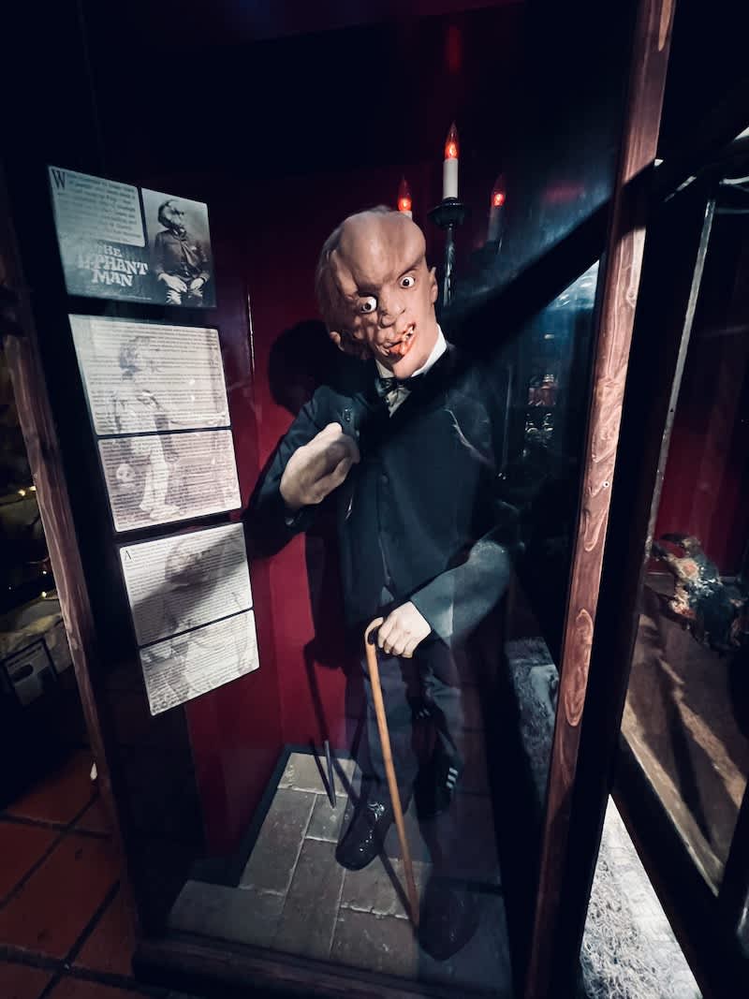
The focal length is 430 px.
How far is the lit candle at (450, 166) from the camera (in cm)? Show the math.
Edges: (451, 125), (450, 199)
Real size ≈ 20.4 cm
Size in pixels = √((451 - 450)² + (199 - 125)²) = 74 px
Distance from the camera = focal length × real size / size in pixels = 430 × 20.4 / 74 = 118.5 cm
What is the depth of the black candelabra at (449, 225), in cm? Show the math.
Edges: (457, 198), (441, 306)
Real size ≈ 31.4 cm
Size in pixels = √((457 - 441)² + (306 - 198)²) = 109 px
Distance from the camera = focal length × real size / size in pixels = 430 × 31.4 / 109 = 123.9 cm
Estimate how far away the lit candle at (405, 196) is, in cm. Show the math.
Edges: (405, 179), (405, 215)
Real size ≈ 10.9 cm
Size in pixels = 215 - 179 = 36 px
Distance from the camera = focal length × real size / size in pixels = 430 × 10.9 / 36 = 130.2 cm
